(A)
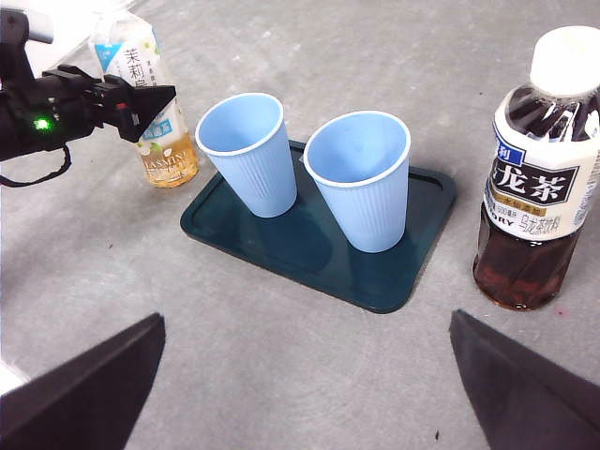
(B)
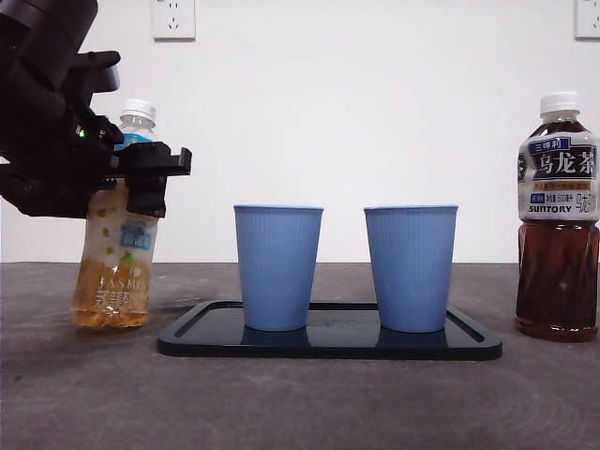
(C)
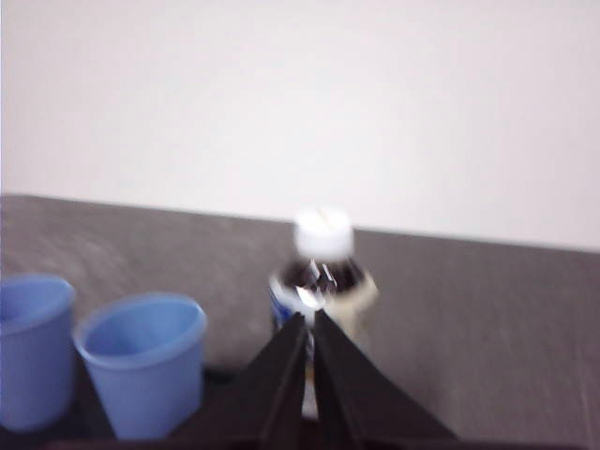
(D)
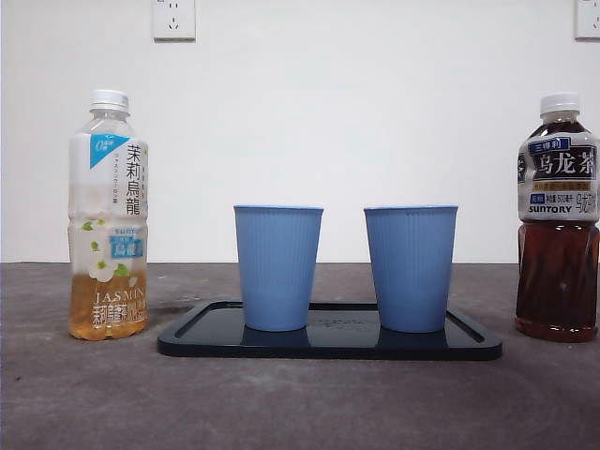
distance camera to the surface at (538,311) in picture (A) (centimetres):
33
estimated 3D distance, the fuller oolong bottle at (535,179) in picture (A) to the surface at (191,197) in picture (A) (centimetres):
39
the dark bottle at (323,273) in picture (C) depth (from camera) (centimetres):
23
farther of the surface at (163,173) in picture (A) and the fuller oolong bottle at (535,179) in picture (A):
surface at (163,173) in picture (A)
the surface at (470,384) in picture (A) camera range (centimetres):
11
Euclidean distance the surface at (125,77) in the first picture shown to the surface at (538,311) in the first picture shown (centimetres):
42
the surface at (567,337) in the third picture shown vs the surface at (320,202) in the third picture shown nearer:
surface at (567,337) in the third picture shown
